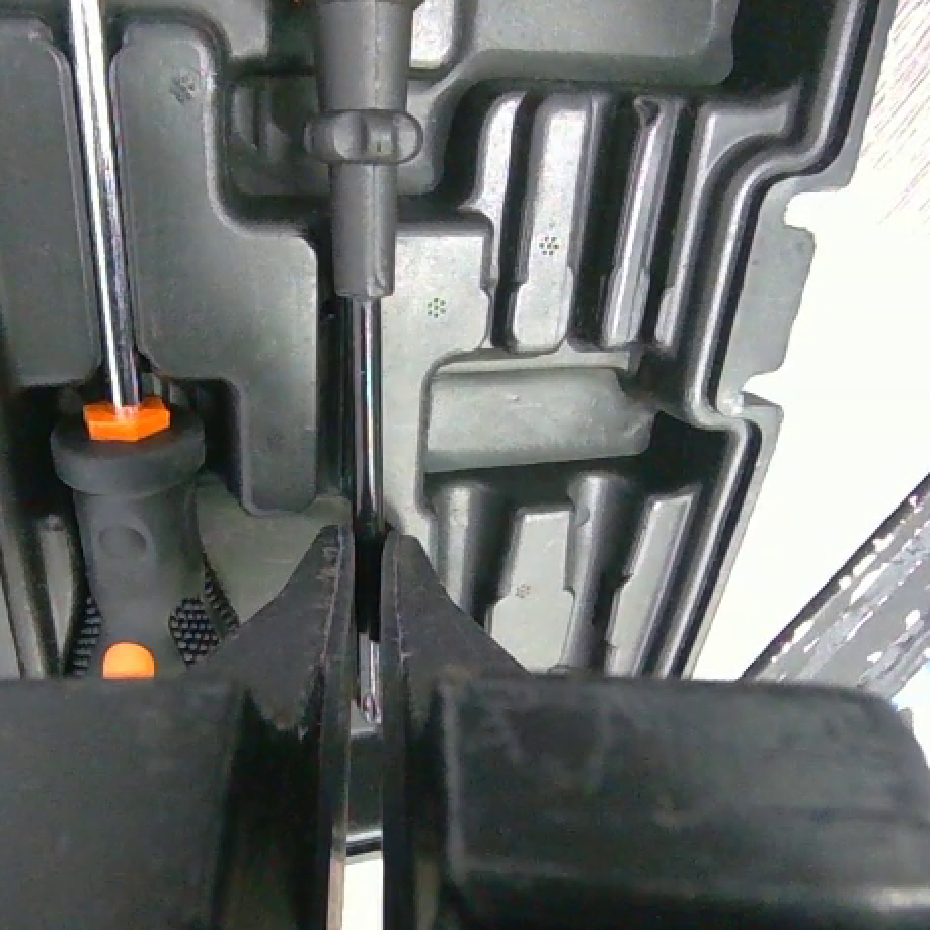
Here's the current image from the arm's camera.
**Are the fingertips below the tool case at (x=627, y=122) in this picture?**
yes

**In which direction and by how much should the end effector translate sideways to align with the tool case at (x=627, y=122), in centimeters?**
4.4 cm to the right

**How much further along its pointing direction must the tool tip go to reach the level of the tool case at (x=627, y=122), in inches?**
roughly 1.7 in

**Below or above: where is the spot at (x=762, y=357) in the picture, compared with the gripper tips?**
above

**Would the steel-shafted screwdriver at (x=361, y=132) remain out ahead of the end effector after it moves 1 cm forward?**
yes

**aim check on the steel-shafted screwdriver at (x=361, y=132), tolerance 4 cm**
no

